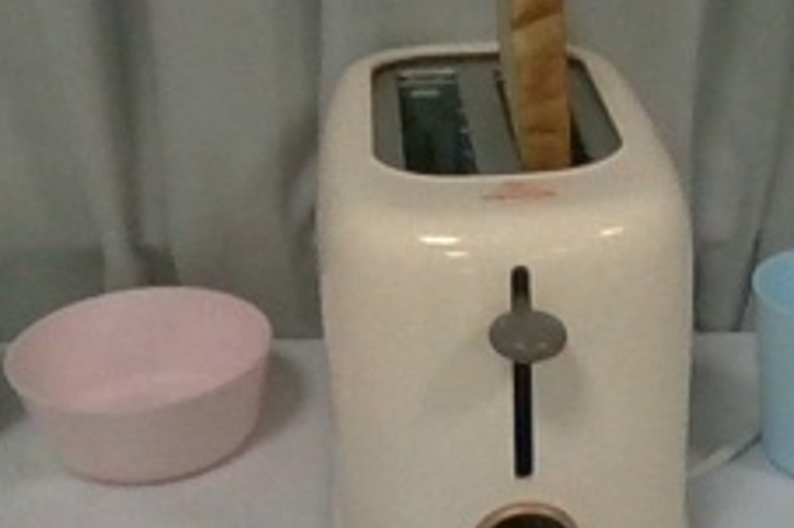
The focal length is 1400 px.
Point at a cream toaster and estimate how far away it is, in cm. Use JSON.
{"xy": [505, 302], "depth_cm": 44.7}
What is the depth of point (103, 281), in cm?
69.6
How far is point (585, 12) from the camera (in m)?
0.600
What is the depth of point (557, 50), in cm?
49.2
